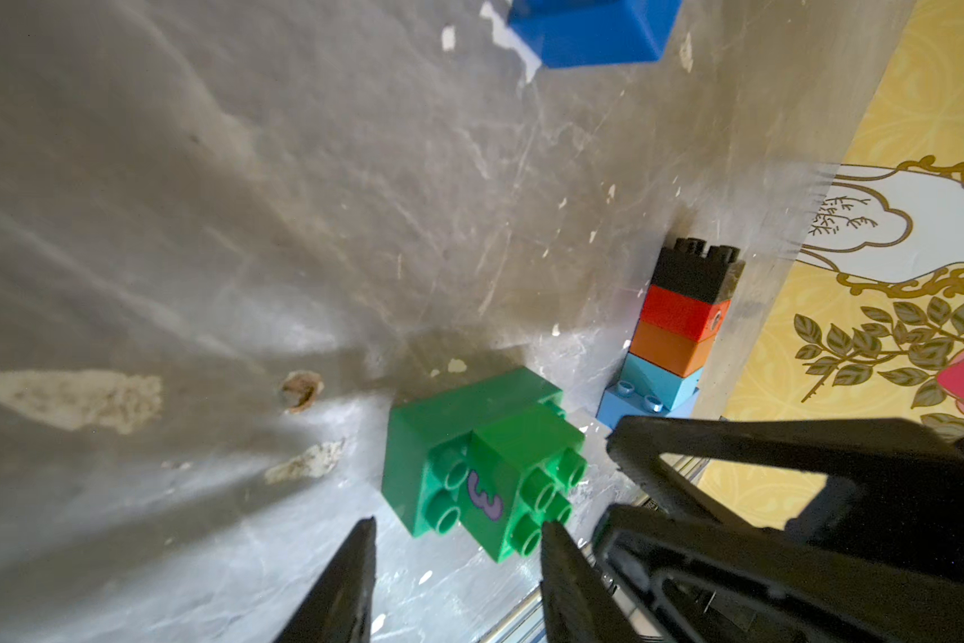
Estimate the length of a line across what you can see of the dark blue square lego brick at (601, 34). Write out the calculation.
True size ~ 3.4 cm
Opposite edges: (518, 34), (669, 34)
Size in pixels = 669 - 518 = 151 px
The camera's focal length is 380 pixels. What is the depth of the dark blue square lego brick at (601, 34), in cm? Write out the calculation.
Distance = focal length * true size / size in pixels = 380 * 3.4 / 151 = 8.6 cm
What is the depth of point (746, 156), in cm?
23.4
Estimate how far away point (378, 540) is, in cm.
13.0
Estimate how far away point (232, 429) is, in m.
0.083
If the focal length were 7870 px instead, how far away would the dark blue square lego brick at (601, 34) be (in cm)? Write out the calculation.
Distance = focal length * true size / size in pixels = 7870 * 3.4 / 151 = 177.2 cm
